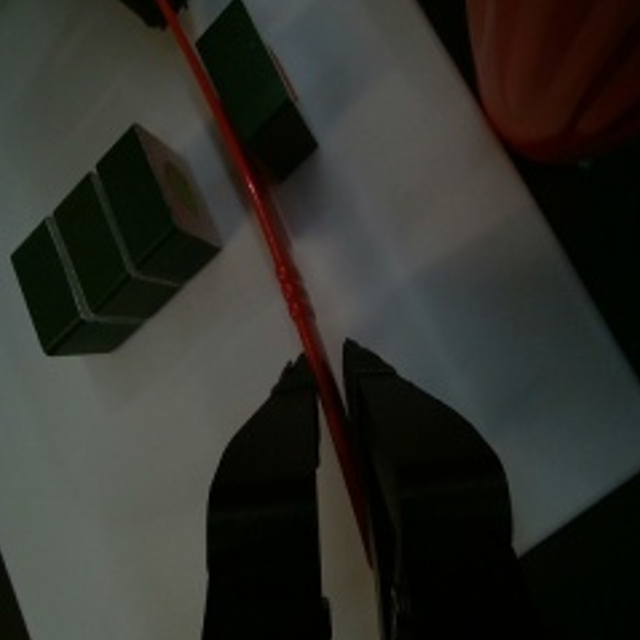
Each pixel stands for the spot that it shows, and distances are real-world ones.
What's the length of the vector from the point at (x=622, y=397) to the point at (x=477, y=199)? 7.4 cm.
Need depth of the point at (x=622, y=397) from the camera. 14.6 cm.
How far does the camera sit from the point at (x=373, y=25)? 17.2 cm.
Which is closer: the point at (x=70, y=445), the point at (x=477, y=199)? The point at (x=477, y=199).
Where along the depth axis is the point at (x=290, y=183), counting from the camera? 17.9 cm.
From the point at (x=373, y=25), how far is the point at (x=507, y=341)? 11.0 cm.
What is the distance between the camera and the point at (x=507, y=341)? 15.6 cm.
